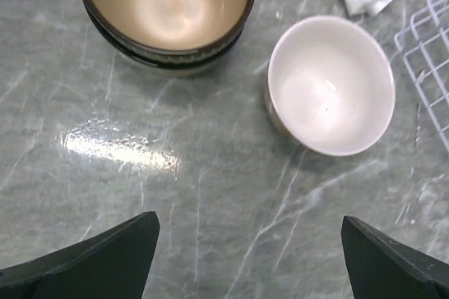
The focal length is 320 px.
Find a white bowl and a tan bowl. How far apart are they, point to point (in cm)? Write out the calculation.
White bowl: at (330, 93), depth: about 30.8 cm
Tan bowl: at (168, 23), depth: about 24.9 cm
Difference across the image: about 14.3 cm
Depth difference = 30.8 - 24.9 = 5.9 cm
Straight-line distance = sqrt(difference across the image^2 + depth difference^2) = sqrt(14.3^2 + 5.9^2) = 15.5 cm
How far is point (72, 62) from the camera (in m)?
0.258
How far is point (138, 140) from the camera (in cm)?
27.0
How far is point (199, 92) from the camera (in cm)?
28.7
